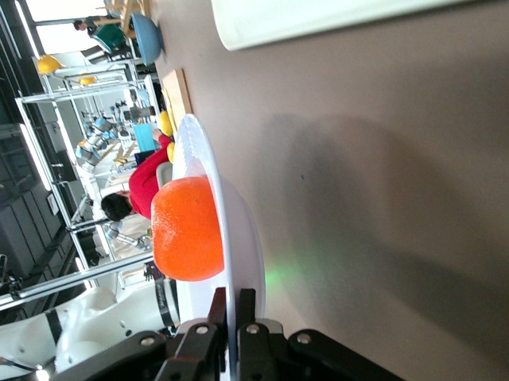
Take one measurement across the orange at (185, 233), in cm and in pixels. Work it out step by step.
True size: about 6.8 cm
Endpoints: (179, 179), (191, 280)
Size in pixels = sqrt((191 - 179)^2 + (280 - 179)^2) = 102 px
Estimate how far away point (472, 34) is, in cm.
10.7
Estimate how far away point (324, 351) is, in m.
0.10
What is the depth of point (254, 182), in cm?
38.8
